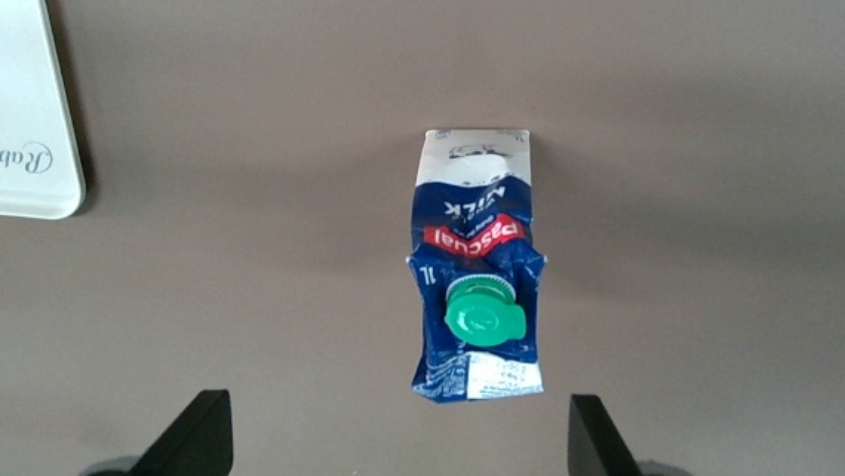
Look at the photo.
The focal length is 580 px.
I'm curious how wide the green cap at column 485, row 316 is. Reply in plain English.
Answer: The green cap at column 485, row 316 is roughly 3.3cm across.
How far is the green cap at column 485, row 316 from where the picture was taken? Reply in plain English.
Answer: The green cap at column 485, row 316 has a depth from the camera of 24.9cm.
